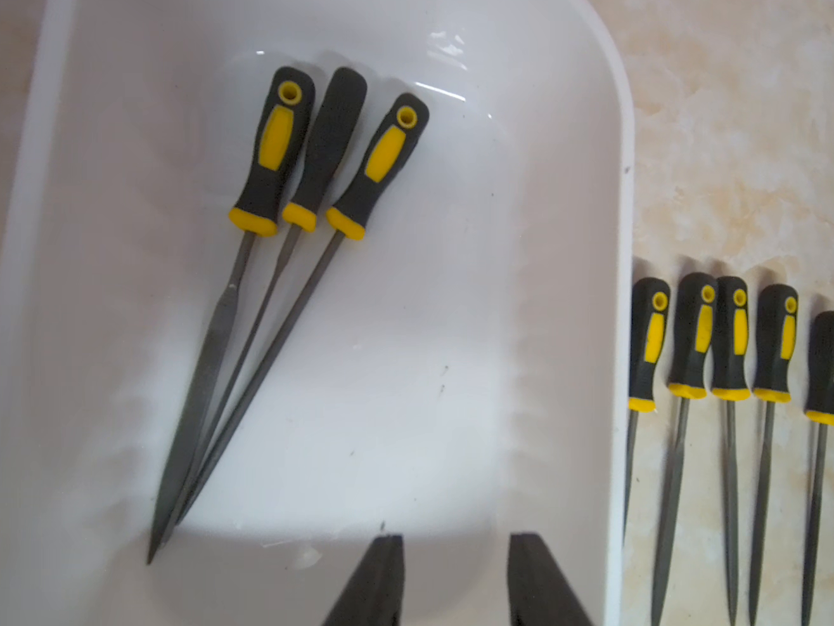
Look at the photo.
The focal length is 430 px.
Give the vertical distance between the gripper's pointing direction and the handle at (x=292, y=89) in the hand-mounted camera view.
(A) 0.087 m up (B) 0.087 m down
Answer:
A
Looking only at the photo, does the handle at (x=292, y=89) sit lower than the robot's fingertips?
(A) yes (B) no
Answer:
B
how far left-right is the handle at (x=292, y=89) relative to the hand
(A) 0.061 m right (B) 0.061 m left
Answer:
B
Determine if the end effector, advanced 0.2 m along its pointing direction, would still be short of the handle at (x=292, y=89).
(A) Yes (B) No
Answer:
B
